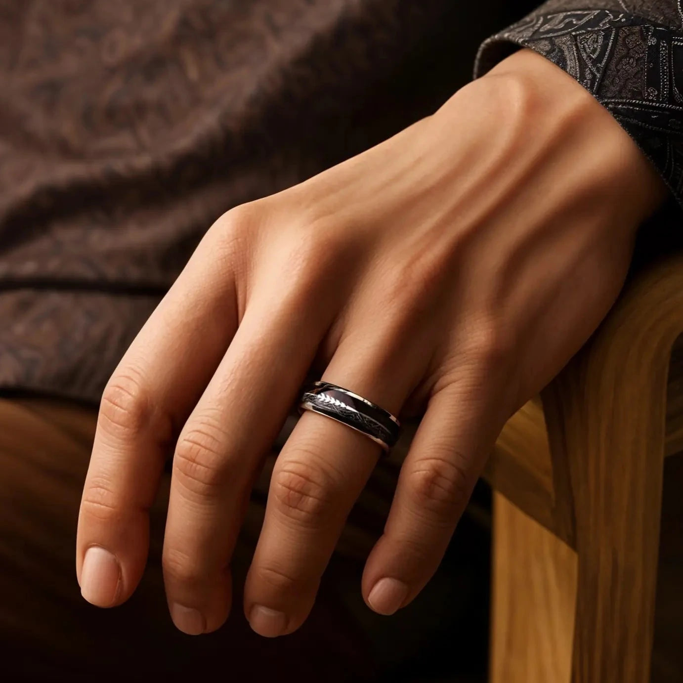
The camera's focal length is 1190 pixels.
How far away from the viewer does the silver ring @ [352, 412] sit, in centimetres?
Roughly 24.2 centimetres from the viewpoint.
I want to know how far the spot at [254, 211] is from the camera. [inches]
It's 10.5 inches away.
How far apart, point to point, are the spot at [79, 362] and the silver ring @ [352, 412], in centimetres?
Roughly 10.5 centimetres in a straight line.
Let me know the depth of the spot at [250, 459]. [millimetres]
Roughly 246 millimetres.
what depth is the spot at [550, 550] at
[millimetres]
Looks like 291 millimetres.
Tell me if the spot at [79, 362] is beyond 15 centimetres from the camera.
Yes
